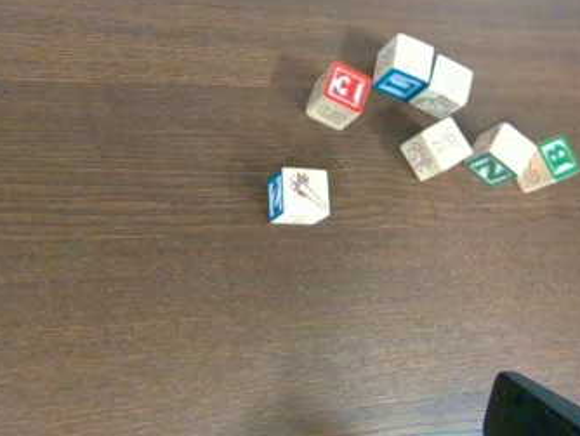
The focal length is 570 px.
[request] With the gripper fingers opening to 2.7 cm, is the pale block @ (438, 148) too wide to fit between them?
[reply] yes
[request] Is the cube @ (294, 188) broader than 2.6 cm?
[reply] yes
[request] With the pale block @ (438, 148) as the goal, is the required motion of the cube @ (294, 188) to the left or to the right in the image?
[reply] right
